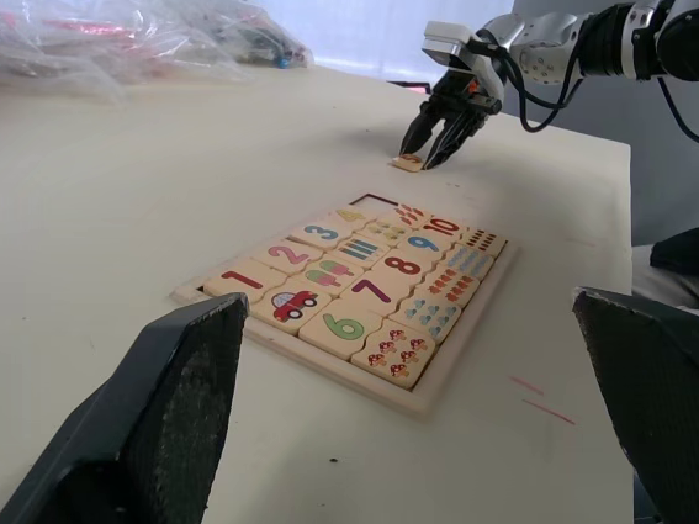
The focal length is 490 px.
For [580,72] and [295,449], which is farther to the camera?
[580,72]

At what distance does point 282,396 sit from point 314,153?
31.0cm

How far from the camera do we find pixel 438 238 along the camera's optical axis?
32.3 centimetres

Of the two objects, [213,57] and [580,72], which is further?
[213,57]

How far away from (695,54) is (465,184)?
0.208 meters

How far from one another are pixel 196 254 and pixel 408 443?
0.153m

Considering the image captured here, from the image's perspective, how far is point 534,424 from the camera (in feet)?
0.629

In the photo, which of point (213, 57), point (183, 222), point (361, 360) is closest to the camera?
point (361, 360)

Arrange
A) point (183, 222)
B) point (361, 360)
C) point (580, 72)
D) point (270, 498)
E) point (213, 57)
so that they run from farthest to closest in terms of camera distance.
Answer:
point (213, 57) → point (580, 72) → point (183, 222) → point (361, 360) → point (270, 498)

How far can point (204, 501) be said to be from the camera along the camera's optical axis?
0.079m

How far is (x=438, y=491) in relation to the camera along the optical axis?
159 mm

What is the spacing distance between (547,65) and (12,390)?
1.594 ft

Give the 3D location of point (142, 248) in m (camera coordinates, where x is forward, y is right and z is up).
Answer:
(0.259, -0.110, 0.007)

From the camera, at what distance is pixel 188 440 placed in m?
0.072

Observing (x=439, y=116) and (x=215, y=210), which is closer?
(x=215, y=210)

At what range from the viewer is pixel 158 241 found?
0.880ft

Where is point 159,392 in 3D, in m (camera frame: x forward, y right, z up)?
(0.064, -0.025, -0.017)

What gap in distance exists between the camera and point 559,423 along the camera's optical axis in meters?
0.194

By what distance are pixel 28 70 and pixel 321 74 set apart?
48.6 centimetres

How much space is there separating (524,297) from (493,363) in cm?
7.2

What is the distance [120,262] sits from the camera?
24.5 cm

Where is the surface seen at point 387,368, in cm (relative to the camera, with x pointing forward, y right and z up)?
(20.2, 1.6, -4.4)

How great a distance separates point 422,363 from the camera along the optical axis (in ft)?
0.686
